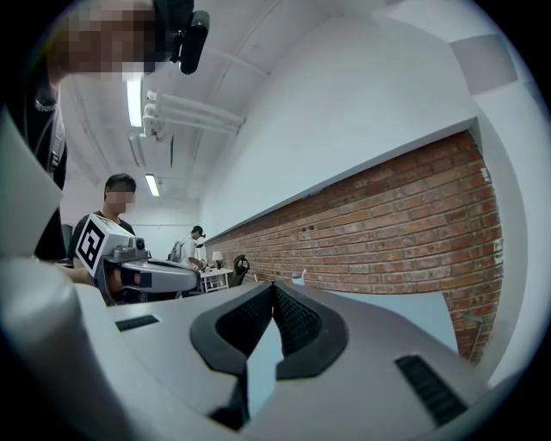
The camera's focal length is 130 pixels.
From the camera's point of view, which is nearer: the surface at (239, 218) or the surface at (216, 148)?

the surface at (239, 218)

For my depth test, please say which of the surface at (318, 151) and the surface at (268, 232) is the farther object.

the surface at (268, 232)

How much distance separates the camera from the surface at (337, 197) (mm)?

758 millimetres

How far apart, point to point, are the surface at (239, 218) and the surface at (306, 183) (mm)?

999 millimetres

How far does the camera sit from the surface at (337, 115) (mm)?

584 millimetres

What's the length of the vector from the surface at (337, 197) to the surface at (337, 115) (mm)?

490 millimetres

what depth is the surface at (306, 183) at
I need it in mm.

783 millimetres

